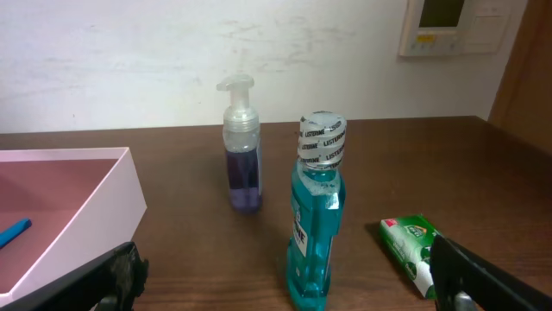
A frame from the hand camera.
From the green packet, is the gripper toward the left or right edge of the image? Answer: left
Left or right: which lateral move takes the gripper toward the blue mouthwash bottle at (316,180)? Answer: right
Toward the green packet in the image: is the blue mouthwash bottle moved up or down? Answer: down
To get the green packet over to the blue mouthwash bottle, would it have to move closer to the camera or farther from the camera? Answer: closer
